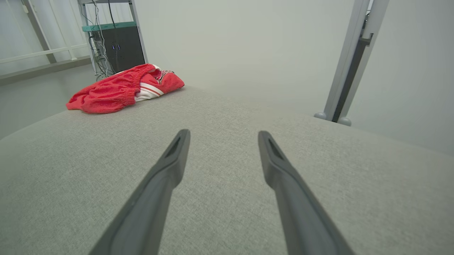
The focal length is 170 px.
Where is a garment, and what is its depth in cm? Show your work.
Location: (140, 83)
Edges: (68, 109), (172, 72)
Size in the image = sqrt((172 - 68)^2 + (109 - 72)^2) = 110 px
Actual size ≈ 27.5 cm
Depth = focal length * actual size / size in the image = 170 * 27.5 / 110 = 42.5 cm
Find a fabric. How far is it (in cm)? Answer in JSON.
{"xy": [78, 158], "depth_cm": 25.7}
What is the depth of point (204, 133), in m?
0.30
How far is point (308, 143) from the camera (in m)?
0.27
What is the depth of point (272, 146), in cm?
9.3
